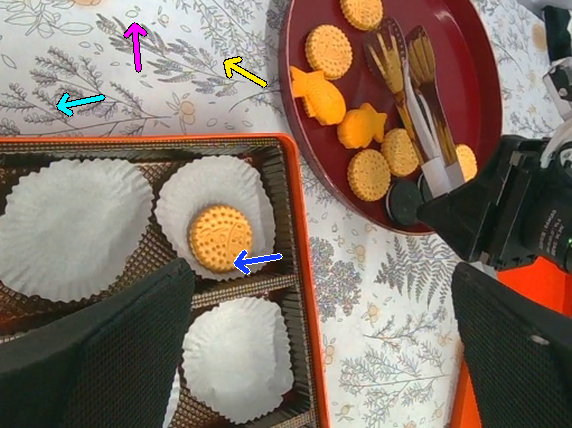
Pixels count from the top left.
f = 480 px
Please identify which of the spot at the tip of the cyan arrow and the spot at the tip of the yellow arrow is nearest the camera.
spot at the tip of the cyan arrow
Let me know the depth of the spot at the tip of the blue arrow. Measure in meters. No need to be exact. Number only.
0.36
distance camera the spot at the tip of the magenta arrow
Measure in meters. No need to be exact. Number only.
0.35
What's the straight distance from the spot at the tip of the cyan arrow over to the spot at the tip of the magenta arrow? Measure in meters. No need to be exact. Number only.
0.08
